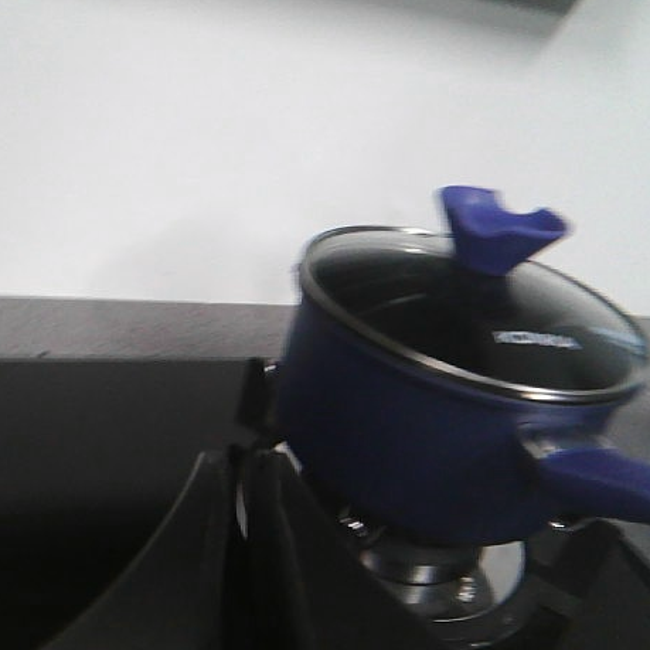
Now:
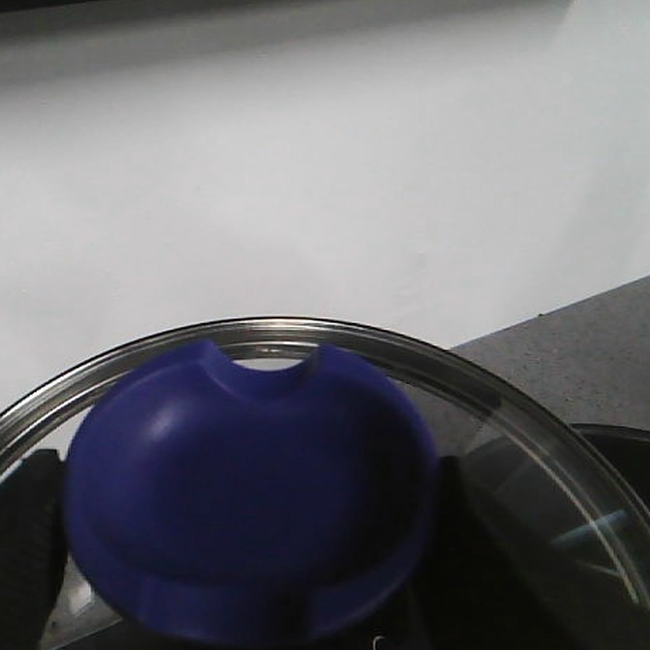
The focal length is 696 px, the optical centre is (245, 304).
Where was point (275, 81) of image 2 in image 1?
[304, 18]
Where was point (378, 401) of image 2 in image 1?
moved
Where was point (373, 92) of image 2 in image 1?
[373, 54]
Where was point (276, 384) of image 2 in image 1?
moved
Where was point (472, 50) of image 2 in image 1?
[453, 49]
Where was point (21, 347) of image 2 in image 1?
[77, 156]
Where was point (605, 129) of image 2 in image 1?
[554, 156]
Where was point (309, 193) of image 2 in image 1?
[311, 117]
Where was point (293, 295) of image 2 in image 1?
[283, 200]
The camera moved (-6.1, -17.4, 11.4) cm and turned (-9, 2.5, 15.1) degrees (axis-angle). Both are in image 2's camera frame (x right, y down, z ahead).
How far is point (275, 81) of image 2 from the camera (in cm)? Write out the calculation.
Match in image 1: (304, 18)
Lens distortion: small
Without the rotation = (304, 18) rotated by (9, -2.5, -15.1) degrees = (179, -121)
Shift in y = -121 - 81 = -202 px
Pixels from centre = -121 - 304 = -425 px
Depth = (focal length * move down - pixels from centre * move ahead) / shift = (696 * (-17.4) - (-425) * 11.4) / (-202) = (-12110.4 - (-4845)) / (-202) = -7265.4 / (-202) = 36.0 cm
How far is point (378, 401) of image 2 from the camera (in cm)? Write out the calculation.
Match in image 1: it moved, so can't triangulate
Depth by eye ~ 12.2 cm
